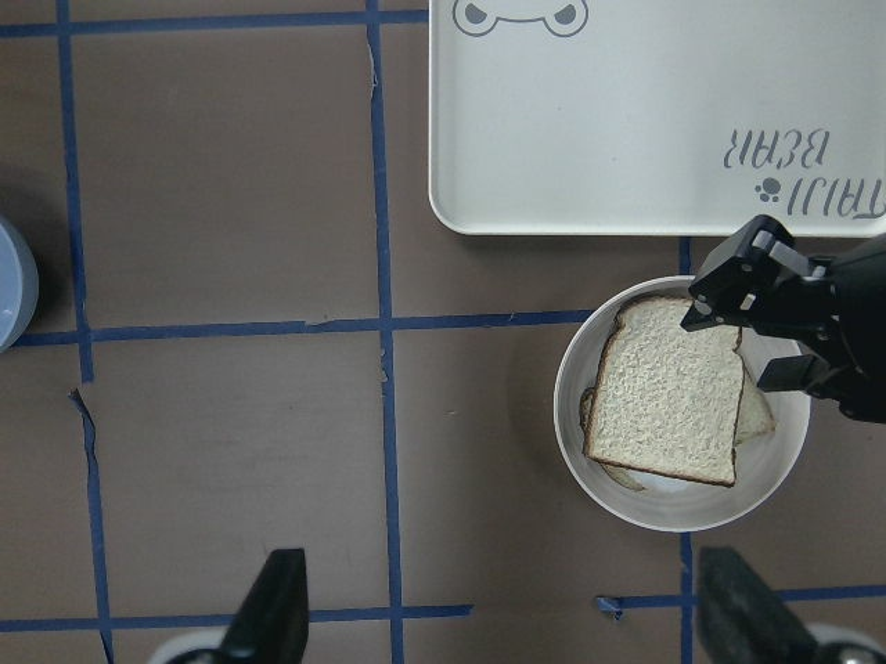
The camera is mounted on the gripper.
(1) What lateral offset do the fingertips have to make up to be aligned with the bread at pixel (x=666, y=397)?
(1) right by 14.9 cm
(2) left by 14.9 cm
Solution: (1)
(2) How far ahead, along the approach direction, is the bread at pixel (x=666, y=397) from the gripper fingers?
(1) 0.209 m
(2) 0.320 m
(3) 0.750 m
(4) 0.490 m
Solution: (2)
